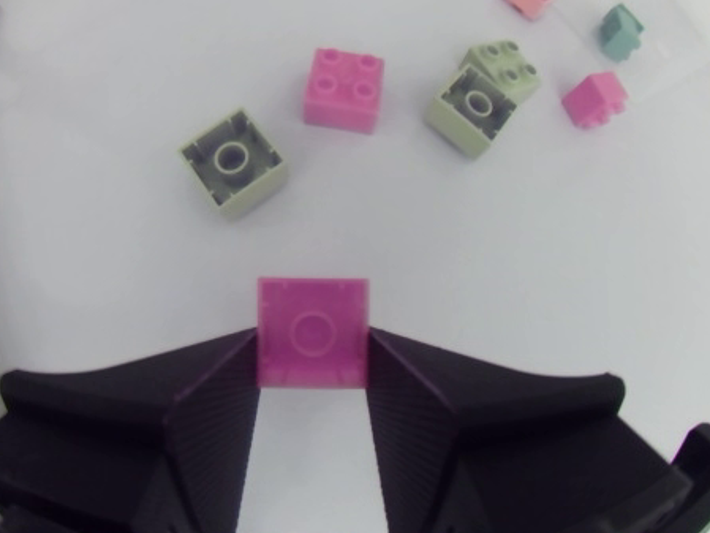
### The point at [525, 165] is how far from the camera? Answer in a sentence.
The point at [525, 165] is at a depth of 165 mm.

### Estimate the camera's range to the point at [489, 48]. Answer in a sentence.
The estimated depth of the point at [489, 48] from the camera is 150 mm.

### Can you tell how much farther the camera is from the point at [566, 358] than from the point at [256, 434]? Answer in a sentence.
Measured from the camera, the point at [566, 358] sits behind the point at [256, 434] by 23 mm.

### How much distance separates the camera from the point at [427, 151]? Answer in a sentence.
The camera is separated from the point at [427, 151] by 158 mm.

### What's the length of the vector from the point at [165, 184] to the point at [489, 48]? Answer in a sentence.
Measured point to point, the point at [165, 184] and the point at [489, 48] are 172 mm apart.

